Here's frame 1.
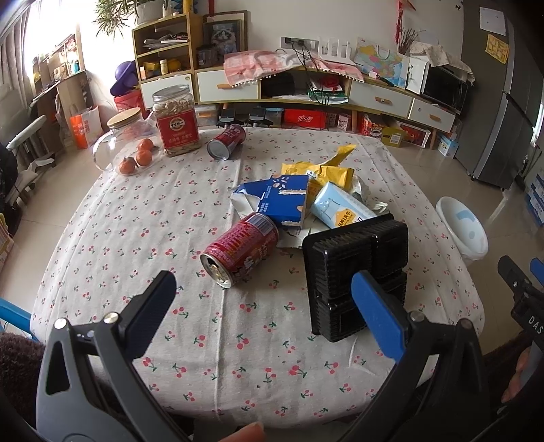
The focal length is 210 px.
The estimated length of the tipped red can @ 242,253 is 3.8 in.
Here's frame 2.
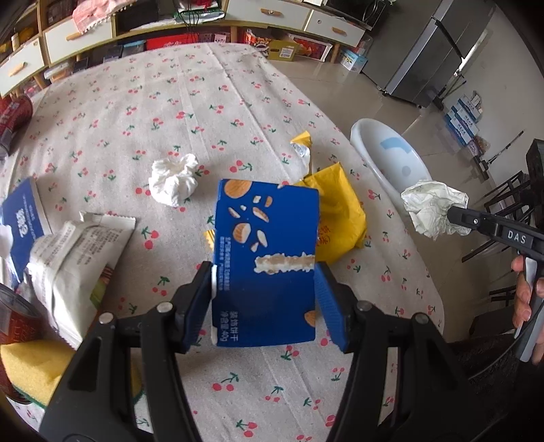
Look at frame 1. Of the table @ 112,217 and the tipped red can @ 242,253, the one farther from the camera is the table.
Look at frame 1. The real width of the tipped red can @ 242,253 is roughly 1.9 in.
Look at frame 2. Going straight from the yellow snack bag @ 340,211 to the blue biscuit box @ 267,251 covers 2.9 in.
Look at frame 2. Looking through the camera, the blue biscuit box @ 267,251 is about 4.2 in away.
